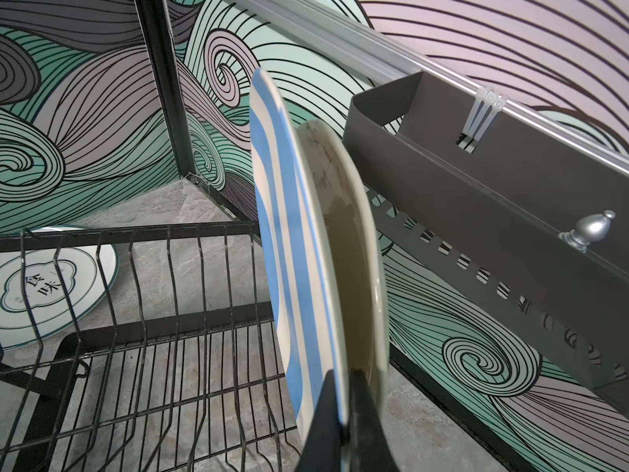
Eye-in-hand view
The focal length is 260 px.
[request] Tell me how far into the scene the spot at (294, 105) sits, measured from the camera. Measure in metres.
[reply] 0.388
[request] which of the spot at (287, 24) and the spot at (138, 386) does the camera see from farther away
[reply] spot at (138, 386)
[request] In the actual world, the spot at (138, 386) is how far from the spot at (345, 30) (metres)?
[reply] 0.477
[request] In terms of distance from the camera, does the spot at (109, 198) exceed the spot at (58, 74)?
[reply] Yes
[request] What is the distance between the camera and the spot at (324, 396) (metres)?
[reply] 0.078
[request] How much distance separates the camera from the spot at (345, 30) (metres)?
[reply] 0.255
